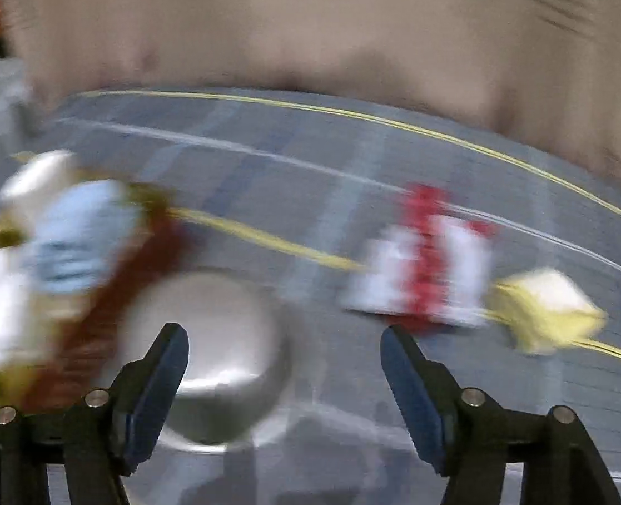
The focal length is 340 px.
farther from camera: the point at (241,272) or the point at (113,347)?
the point at (241,272)
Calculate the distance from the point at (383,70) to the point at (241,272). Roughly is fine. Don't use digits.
thirty centimetres
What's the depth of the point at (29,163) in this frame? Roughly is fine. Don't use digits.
thirty-six centimetres
